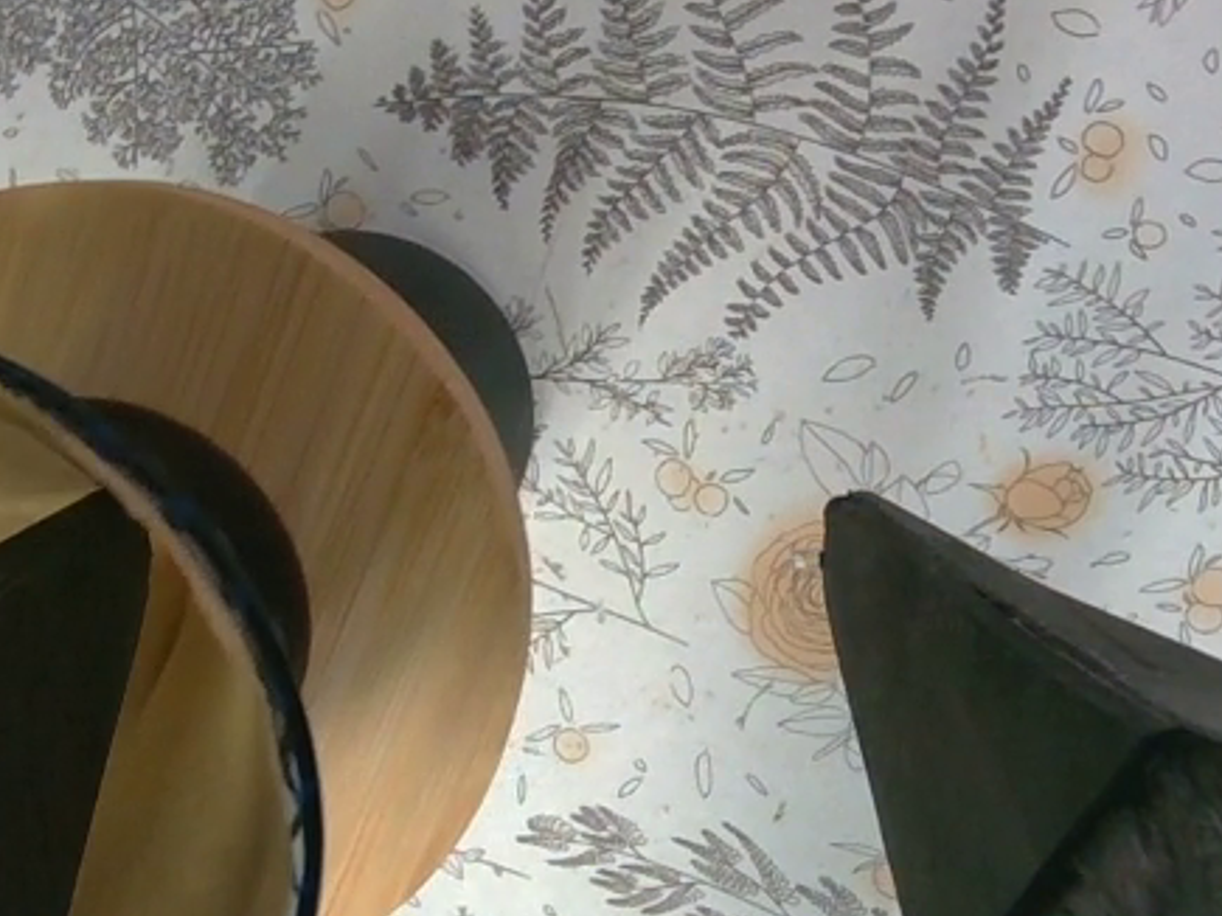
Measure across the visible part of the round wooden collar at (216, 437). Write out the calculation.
Actual size ≈ 10.3 cm
Endpoints: (21, 189), (488, 783)
Size in the image = √((488 - 21)² + (783 - 189)²) = 756 px
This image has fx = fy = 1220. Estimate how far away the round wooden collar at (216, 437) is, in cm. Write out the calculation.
Depth = focal length · actual size / size in the image = 1220 · 10.3 / 756 = 16.6 cm
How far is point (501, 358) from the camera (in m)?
0.29
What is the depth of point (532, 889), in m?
0.33
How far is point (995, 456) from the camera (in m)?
0.29
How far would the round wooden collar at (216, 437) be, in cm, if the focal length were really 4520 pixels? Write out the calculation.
Depth = focal length · actual size / size in the image = 4520 · 10.3 / 756 = 61.6 cm
